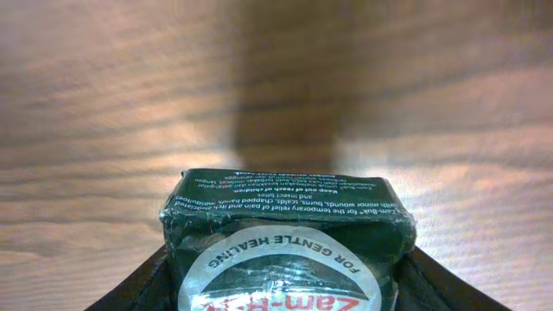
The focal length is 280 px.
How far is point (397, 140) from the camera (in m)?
0.134
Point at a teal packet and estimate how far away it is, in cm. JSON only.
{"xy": [287, 241], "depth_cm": 6.6}
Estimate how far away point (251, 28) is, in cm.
13.2
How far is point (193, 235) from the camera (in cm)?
6.6
